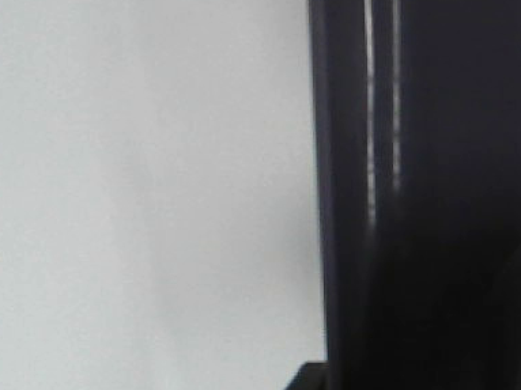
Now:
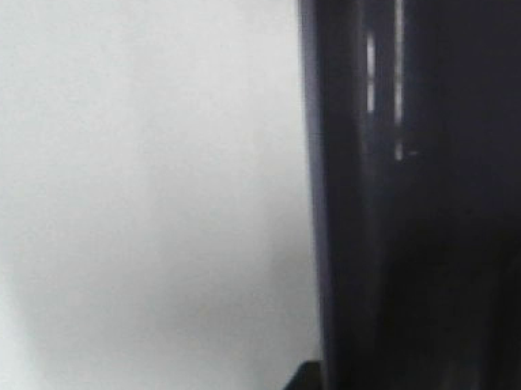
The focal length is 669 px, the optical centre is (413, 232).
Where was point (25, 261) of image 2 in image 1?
[201, 247]
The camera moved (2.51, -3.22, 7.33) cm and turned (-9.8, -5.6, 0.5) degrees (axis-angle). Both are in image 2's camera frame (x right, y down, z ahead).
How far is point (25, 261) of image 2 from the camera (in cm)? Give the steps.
Same point in image 1: (201, 247)
Lens distortion: small
Corrected for the turn = (201, 247) rotated by (9.8, 5.6, -0.5) degrees = (269, 134)
Disparity in x = 269 - 25 = 244 px
Pixels from centre = 269 - 413 = -144 px
Depth = (focal length × move right - pixels from centre × move ahead) / disparity = (669 × 2.51 - (-144) × 7.33) / 244 = (1679.19 - (-1055.52)) / 244 = 2734.71 / 244 = 11.2 cm
